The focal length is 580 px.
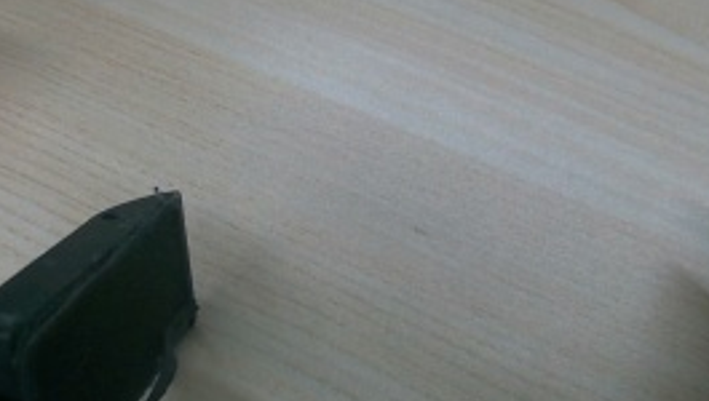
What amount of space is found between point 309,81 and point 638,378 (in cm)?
8.3

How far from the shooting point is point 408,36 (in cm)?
12.5

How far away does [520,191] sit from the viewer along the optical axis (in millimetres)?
107

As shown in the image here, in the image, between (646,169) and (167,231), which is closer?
(167,231)

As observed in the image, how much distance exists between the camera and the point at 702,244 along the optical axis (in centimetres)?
10.0

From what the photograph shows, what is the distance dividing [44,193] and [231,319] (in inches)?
1.78

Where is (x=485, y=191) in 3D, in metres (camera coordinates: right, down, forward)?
(0.025, -0.002, 0.108)

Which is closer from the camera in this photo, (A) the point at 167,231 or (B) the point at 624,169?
(A) the point at 167,231

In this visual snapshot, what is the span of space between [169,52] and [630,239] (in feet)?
0.33

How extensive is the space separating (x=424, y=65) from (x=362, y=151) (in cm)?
2.4

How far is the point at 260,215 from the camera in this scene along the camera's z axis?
109 millimetres

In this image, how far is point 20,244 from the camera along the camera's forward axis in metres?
0.11

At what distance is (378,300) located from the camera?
101mm

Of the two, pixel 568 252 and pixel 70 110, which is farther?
pixel 70 110

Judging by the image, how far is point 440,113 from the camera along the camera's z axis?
11.6 cm

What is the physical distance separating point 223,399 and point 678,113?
101 millimetres

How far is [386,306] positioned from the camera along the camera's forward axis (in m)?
0.10

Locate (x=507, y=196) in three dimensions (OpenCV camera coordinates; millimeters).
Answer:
(29, -1, 107)

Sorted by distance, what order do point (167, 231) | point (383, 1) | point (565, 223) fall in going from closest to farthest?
point (167, 231) → point (565, 223) → point (383, 1)

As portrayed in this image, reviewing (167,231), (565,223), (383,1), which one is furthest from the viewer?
(383,1)

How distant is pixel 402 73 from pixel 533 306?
0.05 m

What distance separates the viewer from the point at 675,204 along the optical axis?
4.09 inches

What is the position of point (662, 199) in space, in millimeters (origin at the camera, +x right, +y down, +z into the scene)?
(58, 0, 104)
